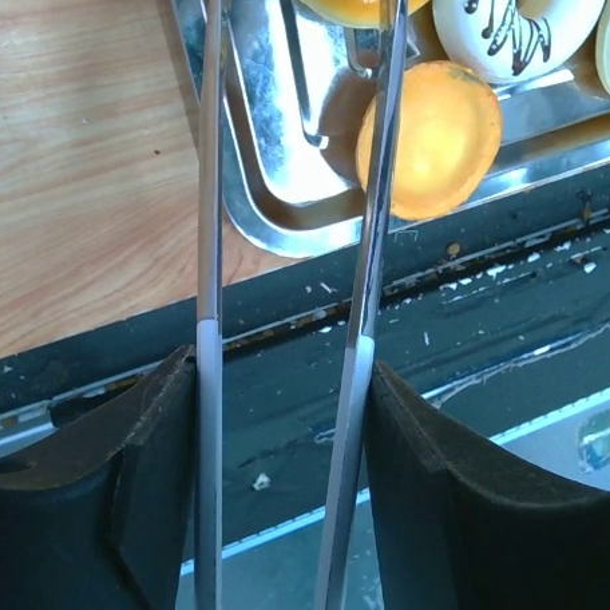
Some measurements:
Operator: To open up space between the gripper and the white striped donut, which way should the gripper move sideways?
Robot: Left
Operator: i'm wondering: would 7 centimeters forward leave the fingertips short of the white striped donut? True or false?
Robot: True
